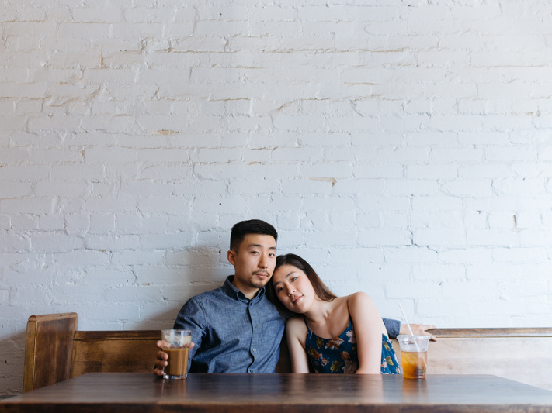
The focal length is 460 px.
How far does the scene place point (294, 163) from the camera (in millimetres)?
1932

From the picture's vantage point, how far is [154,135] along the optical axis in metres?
1.93

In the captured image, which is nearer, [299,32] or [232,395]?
[232,395]

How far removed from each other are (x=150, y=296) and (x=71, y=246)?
37 centimetres

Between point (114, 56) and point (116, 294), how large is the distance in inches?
39.2

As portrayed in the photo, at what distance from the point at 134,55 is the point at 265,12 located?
1.94ft

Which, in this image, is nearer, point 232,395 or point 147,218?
point 232,395

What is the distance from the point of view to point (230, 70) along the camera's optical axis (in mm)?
1976

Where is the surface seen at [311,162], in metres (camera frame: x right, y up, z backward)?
(0.15, 0.18, -1.94)

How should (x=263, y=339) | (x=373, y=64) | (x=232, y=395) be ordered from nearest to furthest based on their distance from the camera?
(x=232, y=395)
(x=263, y=339)
(x=373, y=64)

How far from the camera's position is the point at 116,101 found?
6.39 ft

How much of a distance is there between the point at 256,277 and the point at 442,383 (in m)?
0.72

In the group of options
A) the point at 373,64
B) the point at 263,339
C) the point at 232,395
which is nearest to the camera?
the point at 232,395

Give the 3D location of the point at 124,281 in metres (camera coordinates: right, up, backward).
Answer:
(-0.60, -0.30, -1.86)

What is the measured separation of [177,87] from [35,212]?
77 cm

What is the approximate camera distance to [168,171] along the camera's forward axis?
1.91m

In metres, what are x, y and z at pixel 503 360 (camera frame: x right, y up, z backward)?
(0.86, -0.58, -1.74)

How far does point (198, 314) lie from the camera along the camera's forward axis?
163 cm

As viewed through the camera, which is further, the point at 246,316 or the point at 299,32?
the point at 299,32

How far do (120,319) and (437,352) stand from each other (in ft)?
4.03

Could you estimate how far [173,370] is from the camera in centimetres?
122

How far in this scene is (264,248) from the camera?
5.54 feet

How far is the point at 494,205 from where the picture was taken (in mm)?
1946
